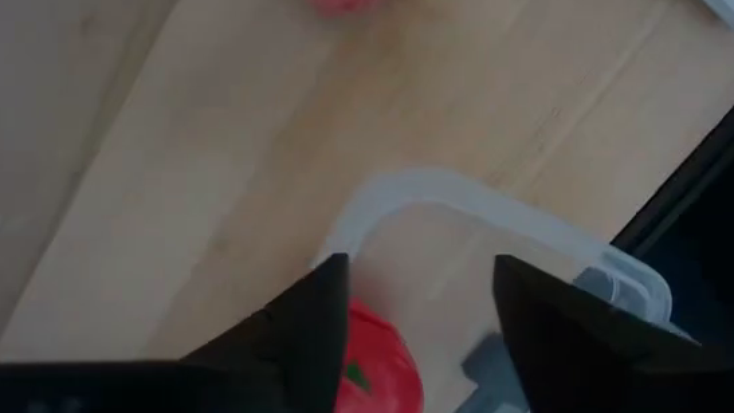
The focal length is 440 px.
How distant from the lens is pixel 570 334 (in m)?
0.070

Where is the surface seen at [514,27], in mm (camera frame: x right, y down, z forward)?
(53, -65, 154)

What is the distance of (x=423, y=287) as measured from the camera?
19.8 centimetres

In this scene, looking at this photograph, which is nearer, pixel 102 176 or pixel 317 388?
pixel 317 388

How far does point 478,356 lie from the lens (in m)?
0.217

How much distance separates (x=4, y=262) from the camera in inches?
6.26

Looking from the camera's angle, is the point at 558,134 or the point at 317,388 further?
the point at 558,134

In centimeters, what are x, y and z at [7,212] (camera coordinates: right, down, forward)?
(-12.3, 0.2, 15.2)

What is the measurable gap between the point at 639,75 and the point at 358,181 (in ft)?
0.400

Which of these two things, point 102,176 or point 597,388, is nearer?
point 597,388

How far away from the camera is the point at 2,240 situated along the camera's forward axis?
0.156m

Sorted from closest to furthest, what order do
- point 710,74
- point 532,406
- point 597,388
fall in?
point 597,388 → point 532,406 → point 710,74

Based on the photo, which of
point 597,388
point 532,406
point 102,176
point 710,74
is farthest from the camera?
point 710,74

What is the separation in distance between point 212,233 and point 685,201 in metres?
0.207

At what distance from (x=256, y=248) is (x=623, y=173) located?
0.532ft

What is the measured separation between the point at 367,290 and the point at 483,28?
0.116 metres

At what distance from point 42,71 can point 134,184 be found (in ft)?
0.141

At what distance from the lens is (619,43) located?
16.3 cm

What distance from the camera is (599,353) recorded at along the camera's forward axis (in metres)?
0.062

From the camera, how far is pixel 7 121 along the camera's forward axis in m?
0.139

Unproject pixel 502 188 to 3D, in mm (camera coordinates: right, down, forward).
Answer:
(58, -8, 182)

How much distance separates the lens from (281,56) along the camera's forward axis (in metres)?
0.145

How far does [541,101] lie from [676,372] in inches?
5.41
